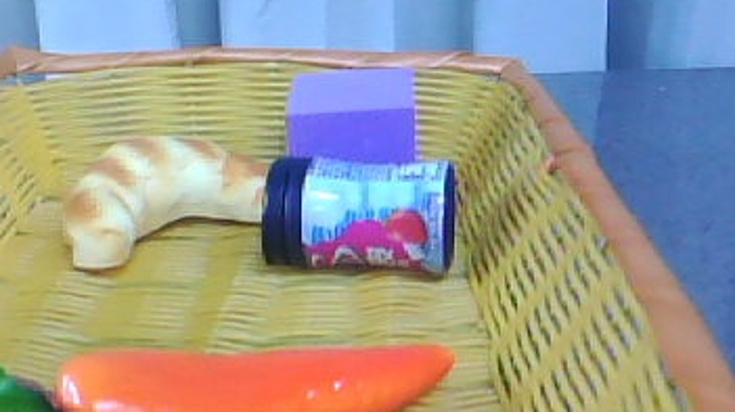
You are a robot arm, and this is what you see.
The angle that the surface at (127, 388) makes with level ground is 22°.
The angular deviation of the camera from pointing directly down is 67°.
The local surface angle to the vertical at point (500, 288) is 35°.
